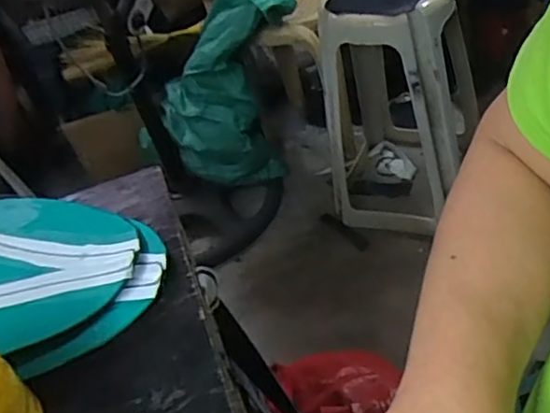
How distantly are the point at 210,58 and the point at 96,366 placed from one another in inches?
42.37

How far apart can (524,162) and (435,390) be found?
0.143 meters

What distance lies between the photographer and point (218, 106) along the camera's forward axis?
4.921 ft

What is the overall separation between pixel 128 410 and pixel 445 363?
0.691ft

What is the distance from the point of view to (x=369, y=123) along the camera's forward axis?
1.652 meters

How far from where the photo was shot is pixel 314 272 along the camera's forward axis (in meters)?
1.410

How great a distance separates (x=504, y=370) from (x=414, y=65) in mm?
956

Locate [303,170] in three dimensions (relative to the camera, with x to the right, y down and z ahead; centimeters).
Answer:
(8.6, -10.2, 168.4)

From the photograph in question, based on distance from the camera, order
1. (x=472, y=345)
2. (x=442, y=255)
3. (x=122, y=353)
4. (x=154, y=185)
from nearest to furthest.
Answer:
(x=472, y=345), (x=442, y=255), (x=122, y=353), (x=154, y=185)

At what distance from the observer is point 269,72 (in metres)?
1.854

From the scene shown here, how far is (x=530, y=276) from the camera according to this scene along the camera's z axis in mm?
296

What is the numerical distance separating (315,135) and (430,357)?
1.527 meters

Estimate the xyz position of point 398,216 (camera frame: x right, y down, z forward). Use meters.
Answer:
(0.300, 0.024, 1.420)

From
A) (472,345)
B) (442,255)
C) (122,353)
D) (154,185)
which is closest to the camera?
(472,345)

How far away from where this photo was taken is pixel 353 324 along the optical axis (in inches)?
48.62

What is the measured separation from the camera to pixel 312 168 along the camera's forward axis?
1688mm

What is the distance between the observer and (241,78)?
1.493 metres

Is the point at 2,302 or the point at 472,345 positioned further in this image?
the point at 2,302

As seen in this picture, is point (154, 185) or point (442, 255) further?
point (154, 185)

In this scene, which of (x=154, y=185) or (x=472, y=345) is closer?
(x=472, y=345)

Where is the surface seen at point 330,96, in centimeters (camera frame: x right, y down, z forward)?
(12.5, -24.4, 131.3)

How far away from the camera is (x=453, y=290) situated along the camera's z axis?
294 millimetres

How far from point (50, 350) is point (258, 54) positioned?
1.467 m
